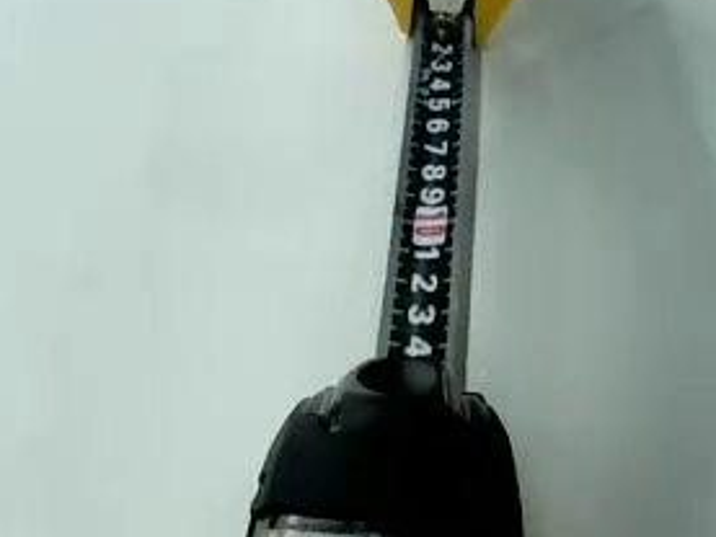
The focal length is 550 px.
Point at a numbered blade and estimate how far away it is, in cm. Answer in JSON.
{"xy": [425, 300], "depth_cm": 16.3}
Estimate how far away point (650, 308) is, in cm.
16.6
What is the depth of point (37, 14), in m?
0.25
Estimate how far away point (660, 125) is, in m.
0.20
